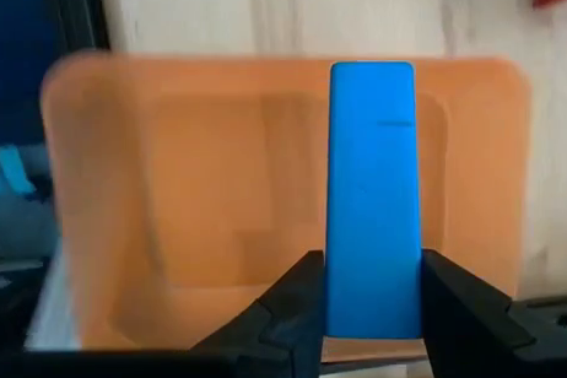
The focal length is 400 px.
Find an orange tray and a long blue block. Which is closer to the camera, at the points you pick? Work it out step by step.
Orange tray: pixel (129, 227), depth ~ 20.3 cm
Long blue block: pixel (371, 196), depth ~ 10.2 cm
Comparison: 10.2 < 20.3
Answer: long blue block
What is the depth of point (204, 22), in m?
0.204
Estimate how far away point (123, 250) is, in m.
0.195
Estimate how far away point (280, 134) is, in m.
0.218
